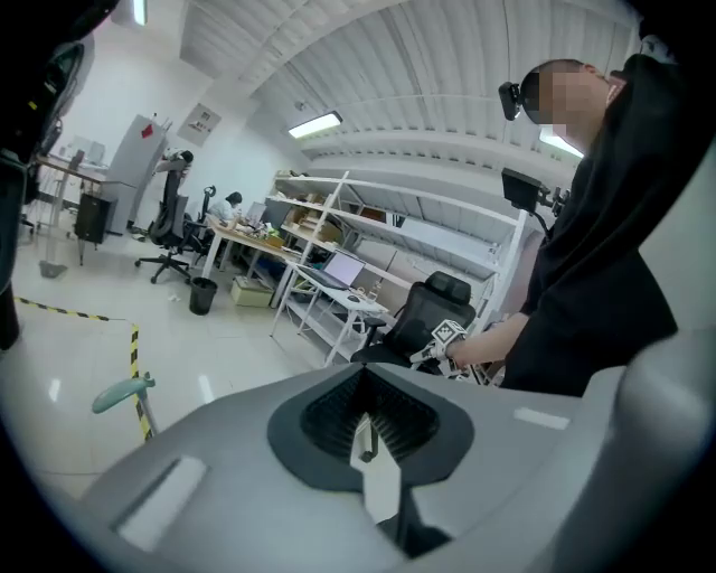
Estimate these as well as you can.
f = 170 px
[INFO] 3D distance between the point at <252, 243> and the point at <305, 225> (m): 0.96
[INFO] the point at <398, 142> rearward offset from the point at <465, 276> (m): 0.44
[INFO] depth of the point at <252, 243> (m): 1.45
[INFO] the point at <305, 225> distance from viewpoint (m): 2.26
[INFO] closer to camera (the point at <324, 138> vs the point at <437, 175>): point at <437, 175>
